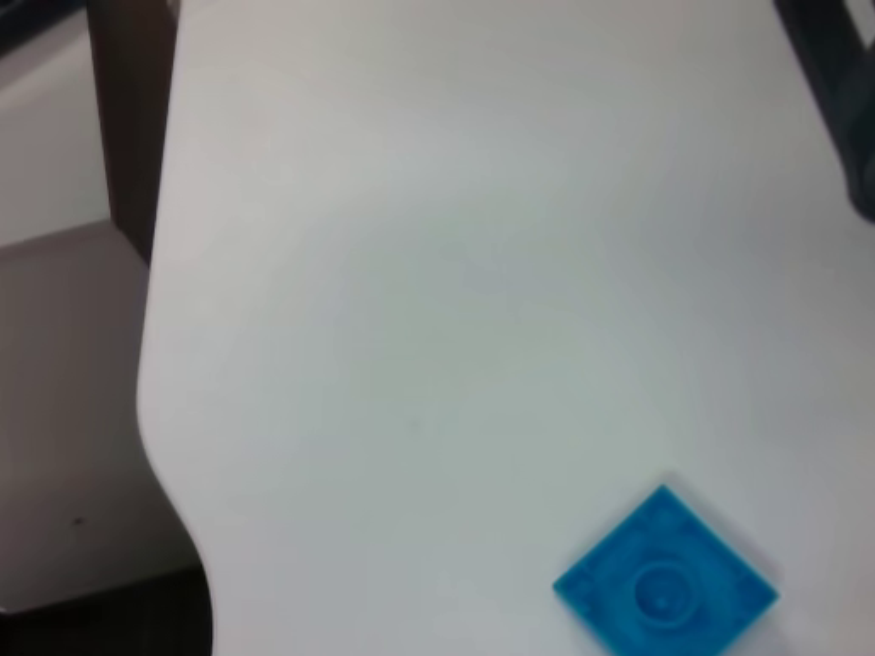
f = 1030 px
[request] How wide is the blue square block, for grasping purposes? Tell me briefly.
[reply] 1.2 inches
